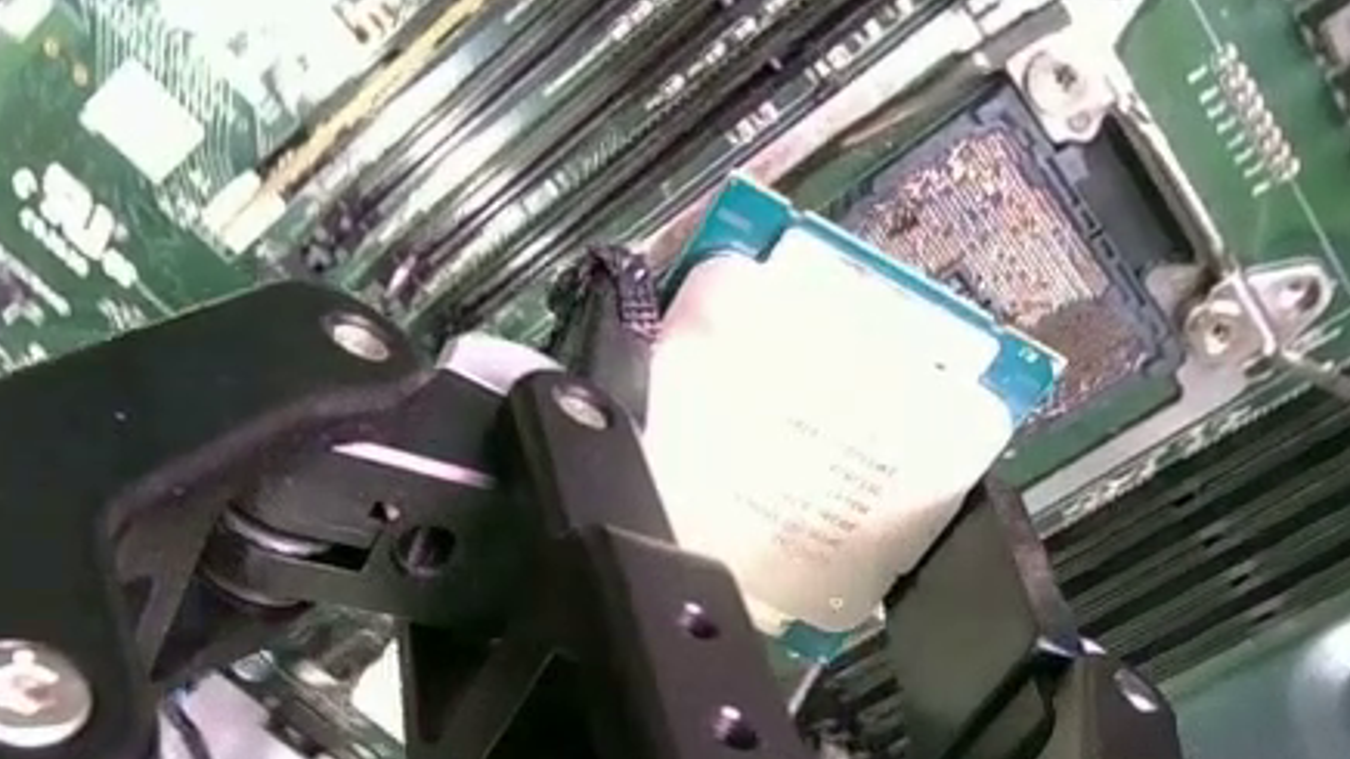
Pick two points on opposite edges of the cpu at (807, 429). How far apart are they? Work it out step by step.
Real size ~ 4.5 cm
Edges: (648, 330), (950, 519)
Size in pixels = sqrt((950 - 648)**2 + (519 - 330)**2) = 356 px
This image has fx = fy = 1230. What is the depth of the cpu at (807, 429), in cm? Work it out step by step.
Distance = focal length * real size / size in pixels = 1230 * 4.5 / 356 = 15.5 cm
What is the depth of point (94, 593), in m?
0.072
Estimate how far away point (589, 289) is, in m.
0.146
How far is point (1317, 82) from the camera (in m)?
0.164
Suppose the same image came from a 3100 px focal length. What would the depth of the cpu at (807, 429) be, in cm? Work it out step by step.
Distance = focal length * real size / size in pixels = 3100 * 4.5 / 356 = 39.2 cm
